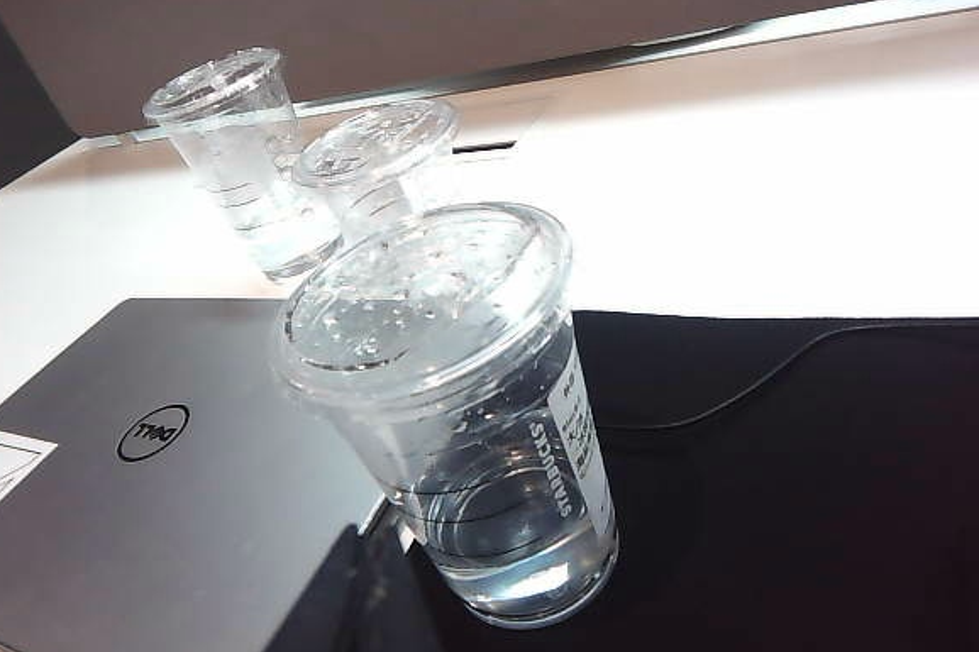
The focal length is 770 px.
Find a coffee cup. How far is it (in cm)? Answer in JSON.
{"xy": [454, 398], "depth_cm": 19.6}
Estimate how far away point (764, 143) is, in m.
0.476
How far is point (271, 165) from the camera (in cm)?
49.9
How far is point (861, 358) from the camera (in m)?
0.303
